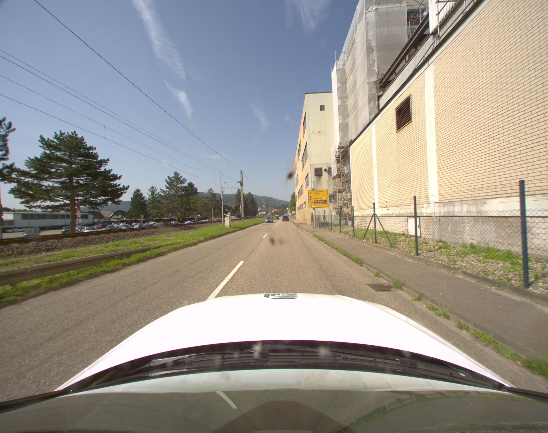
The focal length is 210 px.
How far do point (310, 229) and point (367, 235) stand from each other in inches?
430

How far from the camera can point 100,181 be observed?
23.2 metres

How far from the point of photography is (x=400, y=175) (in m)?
10.2

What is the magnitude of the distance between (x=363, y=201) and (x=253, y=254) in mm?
10216

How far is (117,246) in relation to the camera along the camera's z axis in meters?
9.80

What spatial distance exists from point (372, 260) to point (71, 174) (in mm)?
30651

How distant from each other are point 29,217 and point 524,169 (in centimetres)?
11900

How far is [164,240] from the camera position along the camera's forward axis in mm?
12306

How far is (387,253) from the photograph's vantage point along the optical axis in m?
7.62

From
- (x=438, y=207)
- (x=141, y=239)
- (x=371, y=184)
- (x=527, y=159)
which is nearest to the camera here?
(x=527, y=159)

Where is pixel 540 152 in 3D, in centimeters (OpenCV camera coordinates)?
(592, -140, 463)

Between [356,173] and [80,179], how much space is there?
30242 millimetres

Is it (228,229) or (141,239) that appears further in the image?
(228,229)

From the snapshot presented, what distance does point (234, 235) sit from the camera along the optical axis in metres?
18.3

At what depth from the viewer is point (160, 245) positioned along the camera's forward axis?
37.4 feet

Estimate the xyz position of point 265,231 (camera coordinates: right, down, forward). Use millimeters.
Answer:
(-1296, 1699, 22220)

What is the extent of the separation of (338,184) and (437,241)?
2109 cm

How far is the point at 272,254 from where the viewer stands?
28.1ft

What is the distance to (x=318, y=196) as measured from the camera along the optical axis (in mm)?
23093

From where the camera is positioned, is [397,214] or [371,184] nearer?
[397,214]

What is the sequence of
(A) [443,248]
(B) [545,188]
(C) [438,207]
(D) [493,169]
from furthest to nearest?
(C) [438,207] → (A) [443,248] → (D) [493,169] → (B) [545,188]

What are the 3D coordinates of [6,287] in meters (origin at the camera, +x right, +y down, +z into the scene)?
(-5.60, 1.46, 4.23)

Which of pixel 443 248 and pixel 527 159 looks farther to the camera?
pixel 443 248
